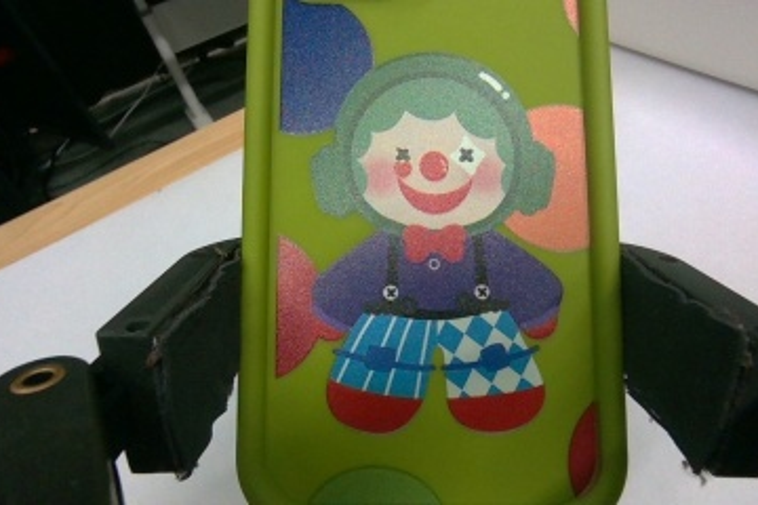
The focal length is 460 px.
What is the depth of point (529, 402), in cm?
8.5
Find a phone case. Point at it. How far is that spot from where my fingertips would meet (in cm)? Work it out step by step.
Where the fingertips would meet: pixel (422, 283), depth: about 11.4 cm
Phone case: pixel (430, 394), depth: about 8.2 cm
Ahead = object depth - fingertip depth = 8.2 - 11.4 = -3.2 cm
Right of the fingertips: about -0.1 cm
Down from the fingertips: about 1.8 cm
Straight-line distance = sqrt(ahead^2 + right^2 + down^2) = sqrt((-3.2)^2 + (-0.1)^2 + 1.8^2) = 3.7 cm
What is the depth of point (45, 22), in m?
1.602
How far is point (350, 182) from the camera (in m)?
0.084
